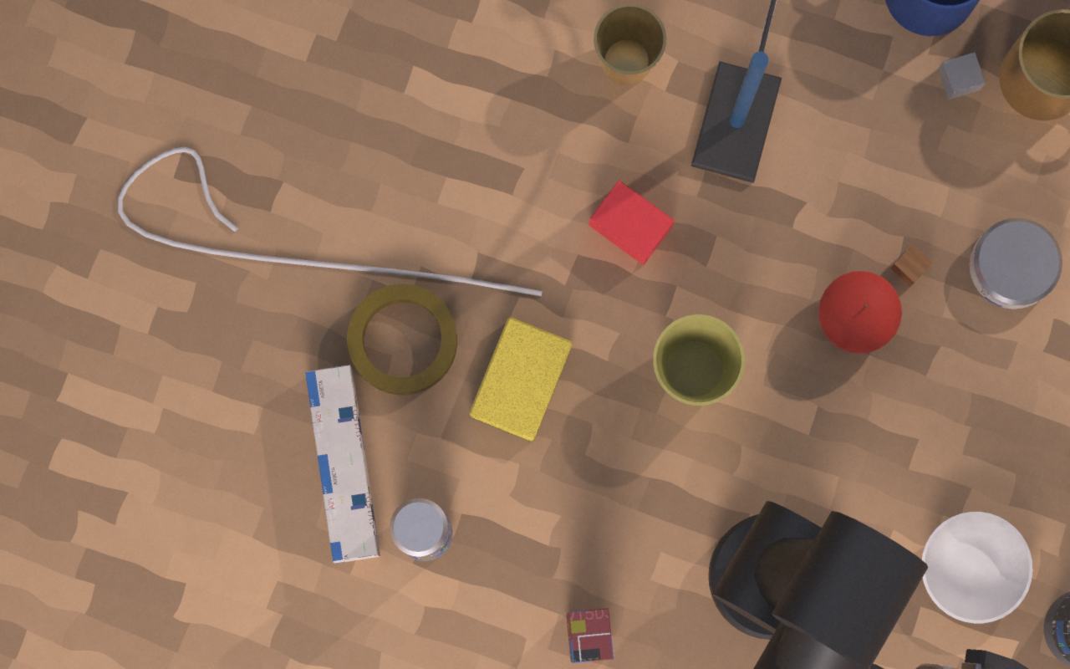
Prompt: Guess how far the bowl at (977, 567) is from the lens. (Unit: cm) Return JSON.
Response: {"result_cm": 236}

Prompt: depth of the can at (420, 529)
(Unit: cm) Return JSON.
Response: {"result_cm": 224}

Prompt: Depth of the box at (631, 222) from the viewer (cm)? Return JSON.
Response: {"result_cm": 237}

